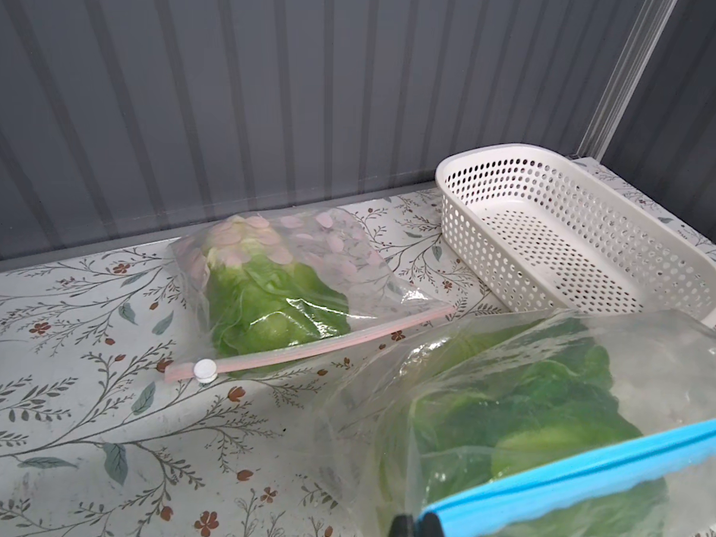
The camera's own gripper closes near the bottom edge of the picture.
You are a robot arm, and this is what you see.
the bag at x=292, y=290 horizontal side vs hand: left
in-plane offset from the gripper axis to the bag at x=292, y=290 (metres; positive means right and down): (-0.106, 0.057)
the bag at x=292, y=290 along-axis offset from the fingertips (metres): 0.258
